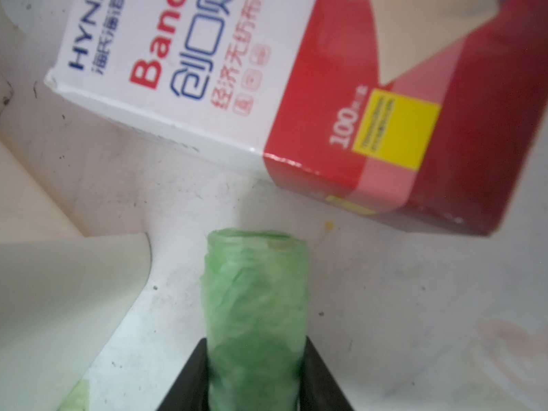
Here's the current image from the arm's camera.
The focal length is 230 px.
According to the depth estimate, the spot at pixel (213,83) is 7 cm from the camera.
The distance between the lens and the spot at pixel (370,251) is 10 cm.
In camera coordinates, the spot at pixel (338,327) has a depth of 10 cm.
